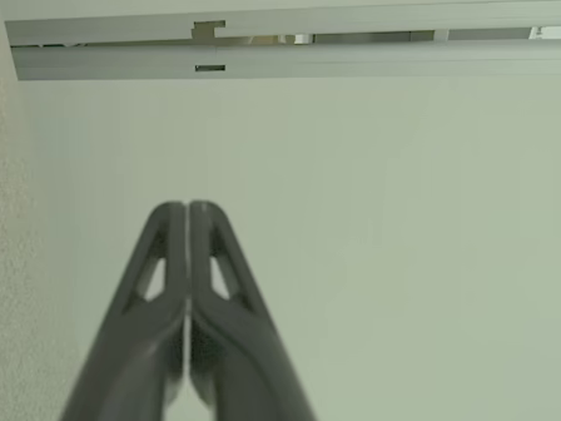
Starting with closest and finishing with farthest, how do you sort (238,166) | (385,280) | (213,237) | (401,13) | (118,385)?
(118,385), (213,237), (401,13), (238,166), (385,280)

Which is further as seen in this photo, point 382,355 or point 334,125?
point 382,355

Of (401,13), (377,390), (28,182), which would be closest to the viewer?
(28,182)

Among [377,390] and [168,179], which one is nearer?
[168,179]

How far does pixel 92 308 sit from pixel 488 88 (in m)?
0.61

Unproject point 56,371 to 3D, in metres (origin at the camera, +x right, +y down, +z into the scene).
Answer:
(-0.161, 0.118, 0.429)

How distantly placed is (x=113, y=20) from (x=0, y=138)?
366mm

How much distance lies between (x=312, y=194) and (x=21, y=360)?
50.1 centimetres

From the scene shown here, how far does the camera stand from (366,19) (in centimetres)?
66.9

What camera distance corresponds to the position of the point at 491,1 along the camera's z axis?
0.67m

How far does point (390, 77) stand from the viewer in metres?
0.72

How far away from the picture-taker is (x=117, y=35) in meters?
0.66

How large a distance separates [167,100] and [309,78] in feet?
0.55

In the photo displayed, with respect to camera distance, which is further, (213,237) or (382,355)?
(382,355)

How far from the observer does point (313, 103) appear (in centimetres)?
72.7

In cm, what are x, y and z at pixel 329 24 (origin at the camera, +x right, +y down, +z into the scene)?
(5.2, -19.9, 66.9)

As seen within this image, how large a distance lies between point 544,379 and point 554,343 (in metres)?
0.08

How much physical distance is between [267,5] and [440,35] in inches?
7.60

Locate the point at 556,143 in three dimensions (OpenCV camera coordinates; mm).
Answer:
(321, -80, 785)

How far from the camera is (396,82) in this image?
0.72m

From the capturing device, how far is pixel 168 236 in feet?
0.31

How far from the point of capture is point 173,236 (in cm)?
9.4

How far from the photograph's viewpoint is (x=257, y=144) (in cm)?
75.3
